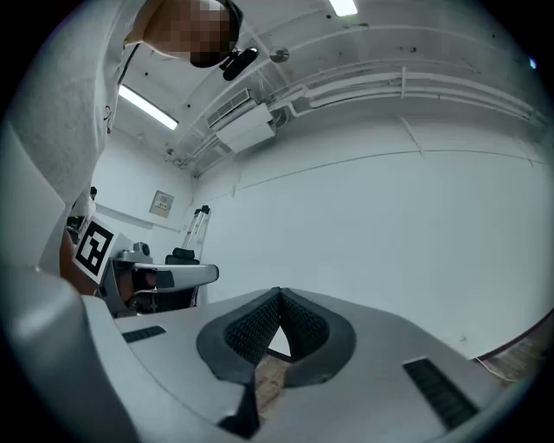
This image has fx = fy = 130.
Quick sanity check: point (380, 141) more than 2.3 m out from the camera? Format: JSON Answer: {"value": false}
Quick sanity check: point (280, 222) more than 0.7 m out from the camera? Format: JSON Answer: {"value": true}
Quick sanity check: point (389, 172) more than 0.4 m out from the camera? Format: JSON Answer: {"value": true}
Quick sanity check: point (335, 208) more than 2 m out from the camera? Format: JSON Answer: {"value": false}
Quick sanity check: point (221, 221) more than 3 m out from the camera? Format: JSON Answer: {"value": false}
Quick sanity check: point (223, 281) more than 0.78 m out from the camera? Format: JSON Answer: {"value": true}
